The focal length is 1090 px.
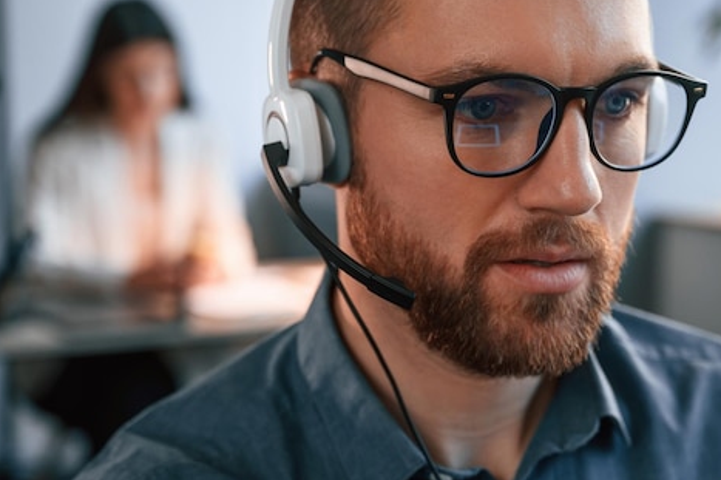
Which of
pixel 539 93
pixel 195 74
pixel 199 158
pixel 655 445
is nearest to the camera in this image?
pixel 539 93

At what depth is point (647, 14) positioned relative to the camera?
900 mm

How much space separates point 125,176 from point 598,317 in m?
2.13

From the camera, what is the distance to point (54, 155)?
2.79 meters

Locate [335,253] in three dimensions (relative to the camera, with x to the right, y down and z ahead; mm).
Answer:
(-20, 11, 882)

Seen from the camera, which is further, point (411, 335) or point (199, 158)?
point (199, 158)

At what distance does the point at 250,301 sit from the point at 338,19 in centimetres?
164

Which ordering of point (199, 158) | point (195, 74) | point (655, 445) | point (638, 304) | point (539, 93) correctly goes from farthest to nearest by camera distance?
point (195, 74), point (199, 158), point (638, 304), point (655, 445), point (539, 93)

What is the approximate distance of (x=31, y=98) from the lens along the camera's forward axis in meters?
3.47

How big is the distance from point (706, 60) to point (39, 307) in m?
1.58

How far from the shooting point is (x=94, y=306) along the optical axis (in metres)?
2.53

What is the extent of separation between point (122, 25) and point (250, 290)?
75cm

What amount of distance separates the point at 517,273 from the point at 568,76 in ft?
0.52

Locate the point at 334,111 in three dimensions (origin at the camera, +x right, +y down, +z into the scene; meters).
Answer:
(-0.02, -0.11, 0.92)

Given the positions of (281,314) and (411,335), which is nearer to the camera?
(411,335)

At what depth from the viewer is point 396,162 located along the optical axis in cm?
89

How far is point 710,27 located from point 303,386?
1509 mm

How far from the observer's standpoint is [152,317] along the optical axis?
246cm

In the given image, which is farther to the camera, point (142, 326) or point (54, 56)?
point (54, 56)

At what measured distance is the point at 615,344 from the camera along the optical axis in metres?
1.08

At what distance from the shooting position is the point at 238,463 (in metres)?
0.91

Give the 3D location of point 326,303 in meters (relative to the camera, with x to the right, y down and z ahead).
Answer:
(-0.03, 0.06, 1.01)

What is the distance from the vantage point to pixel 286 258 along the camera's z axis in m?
3.79
